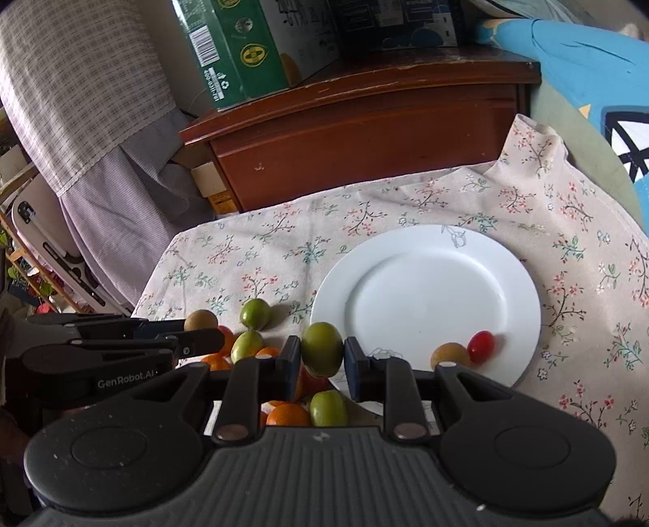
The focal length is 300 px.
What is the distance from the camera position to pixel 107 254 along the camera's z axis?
58.3cm

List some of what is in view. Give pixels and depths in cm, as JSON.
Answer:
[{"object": "green fruit", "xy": [322, 347], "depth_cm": 13.9}, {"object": "red cherry tomato", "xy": [481, 345], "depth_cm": 19.8}, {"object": "brown fruit", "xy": [200, 320], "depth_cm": 20.9}, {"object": "white plate", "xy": [426, 300], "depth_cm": 26.0}]

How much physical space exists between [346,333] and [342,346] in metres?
0.119

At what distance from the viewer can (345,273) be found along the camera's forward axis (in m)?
0.301

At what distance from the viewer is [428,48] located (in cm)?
38.4

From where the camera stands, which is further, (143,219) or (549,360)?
(143,219)

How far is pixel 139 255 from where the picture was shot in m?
0.613

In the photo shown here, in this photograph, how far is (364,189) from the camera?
0.406m

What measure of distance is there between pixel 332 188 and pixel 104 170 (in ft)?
1.561

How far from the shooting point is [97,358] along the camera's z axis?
114 millimetres

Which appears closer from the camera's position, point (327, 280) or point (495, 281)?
point (495, 281)

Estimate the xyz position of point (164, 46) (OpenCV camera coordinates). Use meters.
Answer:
(-0.410, -0.595, 0.546)

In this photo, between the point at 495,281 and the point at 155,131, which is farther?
the point at 155,131

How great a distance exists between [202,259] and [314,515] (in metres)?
0.427

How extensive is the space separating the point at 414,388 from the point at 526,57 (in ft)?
1.372

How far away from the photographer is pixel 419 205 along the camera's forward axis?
35.8 cm

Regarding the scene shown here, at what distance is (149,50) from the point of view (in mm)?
494

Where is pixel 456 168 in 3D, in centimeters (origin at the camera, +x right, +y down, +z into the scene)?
(18.6, -14.3, 36.6)
